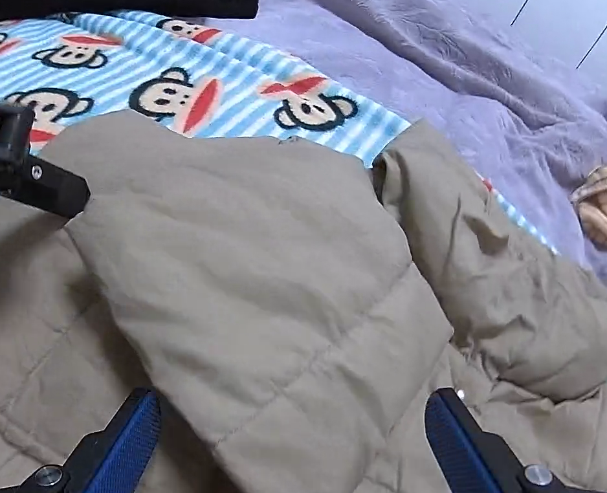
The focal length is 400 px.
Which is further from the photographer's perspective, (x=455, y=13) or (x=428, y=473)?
(x=455, y=13)

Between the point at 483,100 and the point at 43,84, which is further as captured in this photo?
the point at 483,100

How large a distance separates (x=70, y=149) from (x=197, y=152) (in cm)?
7.2

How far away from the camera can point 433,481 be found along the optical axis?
0.492ft

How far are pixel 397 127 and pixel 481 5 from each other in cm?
196.1

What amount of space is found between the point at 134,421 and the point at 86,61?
1.007ft

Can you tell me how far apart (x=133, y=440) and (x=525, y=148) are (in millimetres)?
560

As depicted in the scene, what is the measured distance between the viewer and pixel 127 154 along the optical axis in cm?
19.2

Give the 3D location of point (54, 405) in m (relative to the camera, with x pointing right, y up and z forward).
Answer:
(-0.094, -0.058, 0.117)

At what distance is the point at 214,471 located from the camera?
0.128 metres

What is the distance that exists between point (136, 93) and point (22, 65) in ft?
0.391

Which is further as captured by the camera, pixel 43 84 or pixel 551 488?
pixel 43 84

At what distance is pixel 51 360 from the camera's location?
126 millimetres

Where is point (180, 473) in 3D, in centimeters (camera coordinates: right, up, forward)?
(-4.5, -8.3, 12.2)

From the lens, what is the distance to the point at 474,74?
53.1 cm

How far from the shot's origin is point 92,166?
18.0cm

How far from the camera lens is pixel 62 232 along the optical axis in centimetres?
16.0

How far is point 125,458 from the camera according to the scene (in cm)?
7.9

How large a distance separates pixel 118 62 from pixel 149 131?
0.137 m

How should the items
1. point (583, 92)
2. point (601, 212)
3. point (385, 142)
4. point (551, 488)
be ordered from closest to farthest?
point (551, 488) < point (385, 142) < point (601, 212) < point (583, 92)

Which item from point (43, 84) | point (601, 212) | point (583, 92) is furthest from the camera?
point (583, 92)

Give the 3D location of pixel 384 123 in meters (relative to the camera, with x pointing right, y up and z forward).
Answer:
(0.076, 0.115, 0.349)

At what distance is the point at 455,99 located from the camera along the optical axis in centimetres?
46.2
